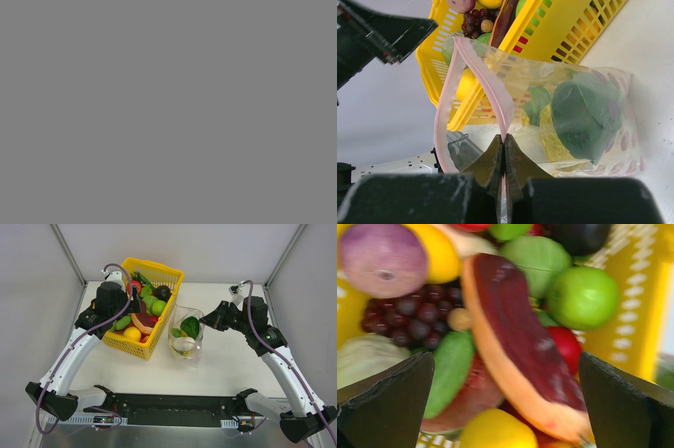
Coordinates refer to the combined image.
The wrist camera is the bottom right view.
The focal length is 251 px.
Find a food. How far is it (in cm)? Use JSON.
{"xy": [582, 296], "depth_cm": 27.8}
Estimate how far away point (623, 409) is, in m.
0.091
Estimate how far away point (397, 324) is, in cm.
25.4
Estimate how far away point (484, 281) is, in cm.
30.4
